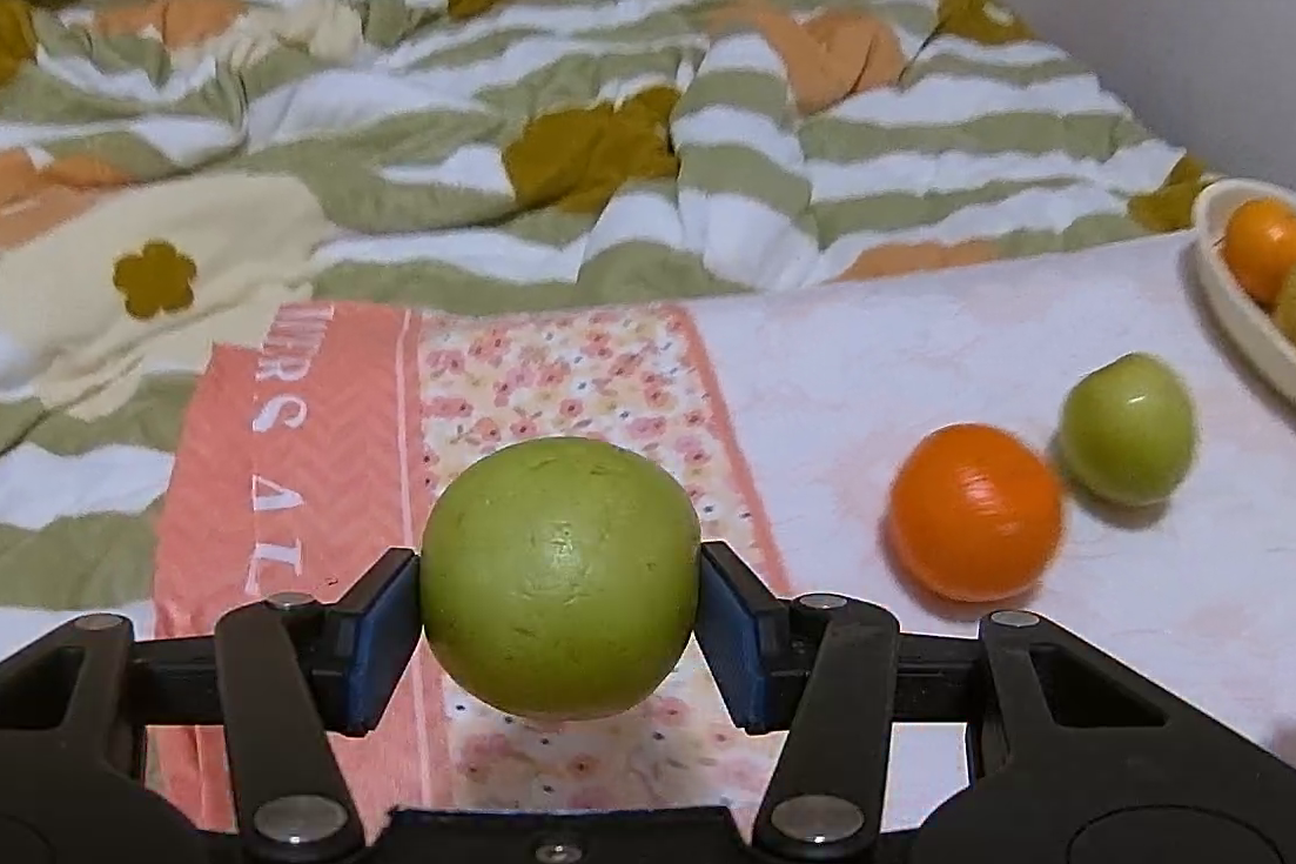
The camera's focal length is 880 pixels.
3D dist the green apple at pixel <1126, 437> to the green fruit at pixel <558, 580> - 23.4 cm
the green fruit at pixel <558, 580> est. width - 4.3 cm
